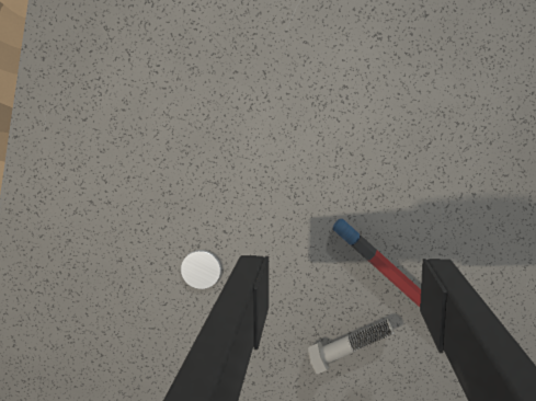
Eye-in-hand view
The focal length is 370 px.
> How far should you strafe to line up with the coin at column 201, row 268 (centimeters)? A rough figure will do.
7cm to the left.
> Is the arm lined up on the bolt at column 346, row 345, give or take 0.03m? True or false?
False.
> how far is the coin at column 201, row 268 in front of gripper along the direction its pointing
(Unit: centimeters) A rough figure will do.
About 4cm.
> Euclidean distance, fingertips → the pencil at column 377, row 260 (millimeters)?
About 38mm.
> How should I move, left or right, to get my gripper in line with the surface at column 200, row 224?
Left.
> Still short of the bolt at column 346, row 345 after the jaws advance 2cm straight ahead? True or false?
True.
